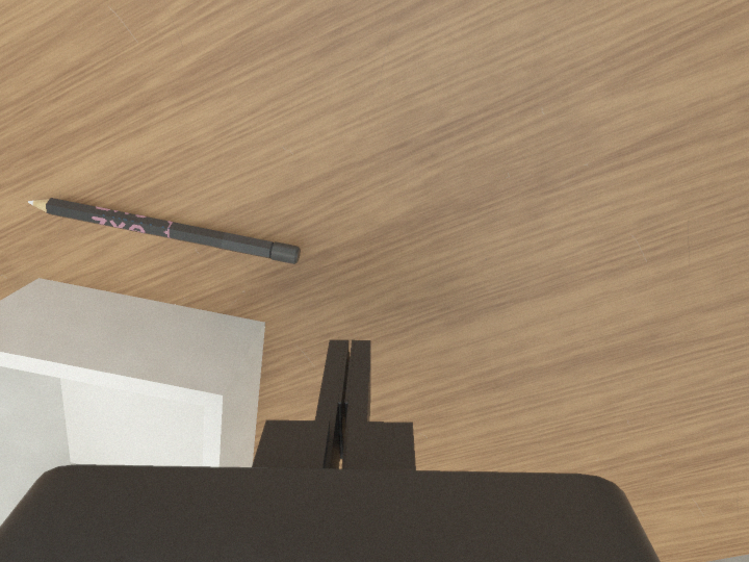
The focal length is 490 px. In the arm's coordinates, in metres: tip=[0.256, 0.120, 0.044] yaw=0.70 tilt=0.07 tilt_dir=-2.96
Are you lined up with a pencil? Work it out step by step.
Pencil: at (170, 230)
Where the gripper would land: (371, 274)
Error right in the image ~ -0.089 m
Error up in the image ~ 0.021 m
Image right, in the arm's axes = (cos(yaw), sin(yaw)) = (cos(0.70), sin(0.70)) = (0.765, 0.644)
Image up, in the arm's axes = (-sin(yaw), cos(yaw)) = (-0.644, 0.765)
Move = error right * image right + error up * image up = -0.089 * (0.765, 0.644) + 0.021 * (-0.644, 0.765) = (-0.082, -0.041) m
Target = tip + move = (0.256, 0.120) + (-0.082, -0.041) = (0.174, 0.079) m
Distance to move = sqrt((-0.082)**2 + (-0.041)**2) = 0.092 m
Lined up (within 0.02 m)? 0.092 >= 0.02, so no
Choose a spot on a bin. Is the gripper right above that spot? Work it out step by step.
Bin: at (124, 360)
Where the gripper would land: (371, 274)
Error right in the image ~ -0.095 m
Error up in the image ~ -0.020 m
Image right, in the arm's axes = (cos(yaw), sin(yaw)) = (cos(0.70), sin(0.70)) = (0.765, 0.644)
Image up, in the arm's axes = (-sin(yaw), cos(yaw)) = (-0.644, 0.765)
Move = error right * image right + error up * image up = -0.095 * (0.765, 0.644) + (-0.020) * (-0.644, 0.765) = (-0.060, -0.076) m
Target = tip + move = (0.256, 0.120) + (-0.060, -0.076) = (0.196, 0.044) m
Distance to move = sqrt((-0.060)**2 + (-0.076)**2) = 0.097 m
Lined up (within 0.02 m)? 0.097 >= 0.02, so no
